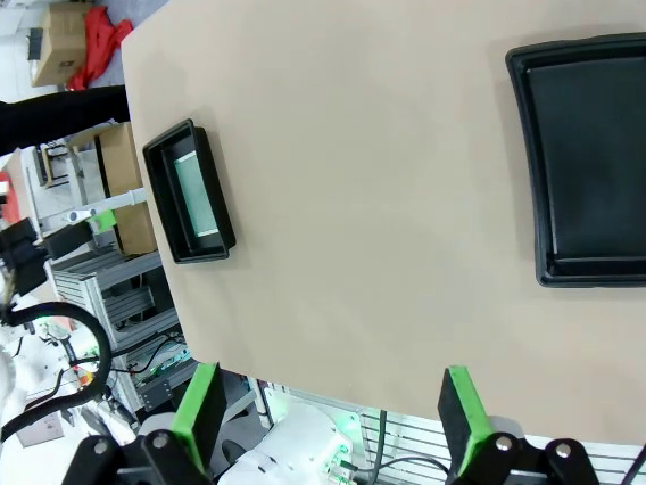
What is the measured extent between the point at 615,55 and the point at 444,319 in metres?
0.296

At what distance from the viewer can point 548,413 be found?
34.7 centimetres

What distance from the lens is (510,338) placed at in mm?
357

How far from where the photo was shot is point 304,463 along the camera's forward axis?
2.153ft

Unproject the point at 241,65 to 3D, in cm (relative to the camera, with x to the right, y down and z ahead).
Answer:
(-9.8, -21.4, 45.4)

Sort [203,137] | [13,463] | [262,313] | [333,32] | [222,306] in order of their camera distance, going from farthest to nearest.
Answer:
[13,463] > [222,306] > [262,313] > [203,137] > [333,32]

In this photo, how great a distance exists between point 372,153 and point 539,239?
0.179m

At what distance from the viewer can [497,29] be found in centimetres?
28.7

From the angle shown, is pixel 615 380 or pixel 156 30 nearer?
pixel 615 380

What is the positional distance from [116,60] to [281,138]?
2333 mm

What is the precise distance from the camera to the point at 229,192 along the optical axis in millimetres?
526

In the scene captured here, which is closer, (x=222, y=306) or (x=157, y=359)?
(x=222, y=306)

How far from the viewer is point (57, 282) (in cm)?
159.8

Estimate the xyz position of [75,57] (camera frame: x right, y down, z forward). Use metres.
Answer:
(-1.626, -1.238, 2.146)

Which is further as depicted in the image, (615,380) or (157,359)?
(157,359)

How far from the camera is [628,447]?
410 mm

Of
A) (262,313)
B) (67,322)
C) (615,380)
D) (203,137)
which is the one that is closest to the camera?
(615,380)

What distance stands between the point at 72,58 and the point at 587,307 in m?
2.940

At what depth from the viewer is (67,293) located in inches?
60.77

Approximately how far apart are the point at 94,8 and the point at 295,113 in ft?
8.313

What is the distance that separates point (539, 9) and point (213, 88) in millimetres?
392

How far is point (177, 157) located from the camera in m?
0.565

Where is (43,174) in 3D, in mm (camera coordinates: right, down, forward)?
(-1968, -500, 2377)
